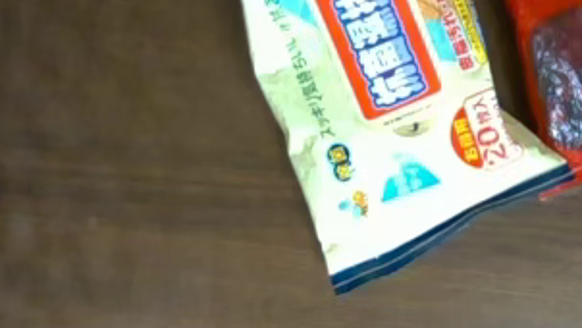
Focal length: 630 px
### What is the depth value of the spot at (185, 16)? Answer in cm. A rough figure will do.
The spot at (185, 16) sits about 36 cm away.

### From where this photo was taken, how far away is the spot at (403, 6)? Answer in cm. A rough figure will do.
Around 31 cm.

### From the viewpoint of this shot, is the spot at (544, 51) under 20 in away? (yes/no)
Yes.

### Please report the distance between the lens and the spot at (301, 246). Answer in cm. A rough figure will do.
I'd estimate 35 cm.

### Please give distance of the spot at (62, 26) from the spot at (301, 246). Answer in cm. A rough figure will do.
Straight line: 17 cm.

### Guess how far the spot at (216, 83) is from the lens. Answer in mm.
353 mm.

